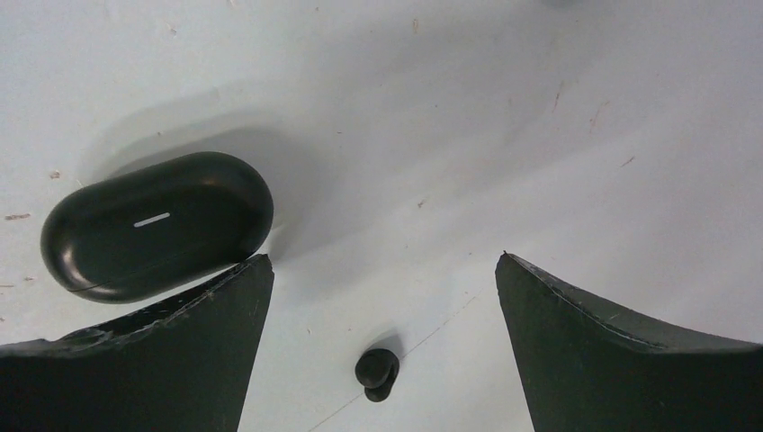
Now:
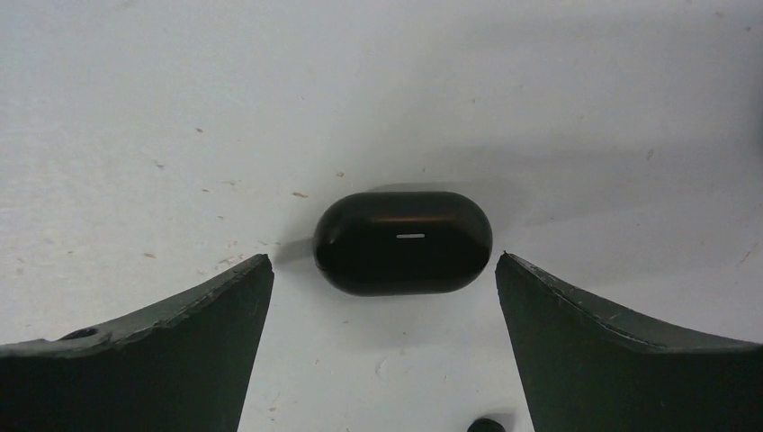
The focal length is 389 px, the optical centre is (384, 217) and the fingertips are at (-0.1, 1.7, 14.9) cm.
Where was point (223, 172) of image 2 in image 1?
out of view
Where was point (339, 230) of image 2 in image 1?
[71, 241]
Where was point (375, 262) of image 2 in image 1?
[132, 260]
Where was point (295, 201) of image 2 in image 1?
[14, 225]
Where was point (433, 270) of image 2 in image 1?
[206, 243]
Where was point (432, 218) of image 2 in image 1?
[171, 191]
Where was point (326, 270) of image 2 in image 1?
[79, 290]
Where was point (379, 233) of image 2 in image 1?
[117, 228]
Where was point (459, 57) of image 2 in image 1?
out of view
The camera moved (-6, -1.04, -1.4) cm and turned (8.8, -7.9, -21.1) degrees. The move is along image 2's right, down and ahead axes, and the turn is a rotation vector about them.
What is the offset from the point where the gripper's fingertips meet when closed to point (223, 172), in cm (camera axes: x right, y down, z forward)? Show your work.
Match in image 1: out of view, so can't triangulate
Estimated depth ≈ 14.3 cm
Right of the camera = (x - centre x) * depth / focal length = (223 - 384) * 14.3 / 389 = -5.9 cm
Down from the camera = (y - centre y) * depth / focal length = (172 - 217) * 14.3 / 389 = -1.7 cm
From the fingertips = (right, down, depth) - fingertips = (-5.9, -1.7, 14.3) - (-0.1, 1.7, 14.9) = (-5.8, -3.4, -0.6) cm
Would closing now pinch that exact spot? no
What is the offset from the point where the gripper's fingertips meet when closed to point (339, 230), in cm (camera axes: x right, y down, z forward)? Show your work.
Match in image 1: (71, 241)
Lens distortion: small
With the camera's turn undone = (71, 241) rotated by (-8.8, 7.9, 21.1) degrees = (151, 200)
Disparity in x = 151 - 339 = -188 px
Pixels from centre = 151 - 384 = -233 px
Depth = (focal length * move right - pixels from centre * move ahead) / disparity = (389 * (-6) - (-233) * (-1.4)) / (-188) = (-2334 - 326.2) / (-188) = -2660.2 / (-188) = 14.1 cm
Right of the camera = (x - centre x) * depth / focal length = (339 - 384) * 14.1 / 389 = -1.6 cm
Down from the camera = (y - centre y) * depth / focal length = (230 - 217) * 14.1 / 389 = 0.5 cm
From the fingertips = (right, down, depth) - fingertips = (-1.6, 0.5, 14.1) - (-0.1, 1.7, 14.9) = (-1.5, -1.2, -0.8) cm
Would closing now pinch that exact spot? maybe
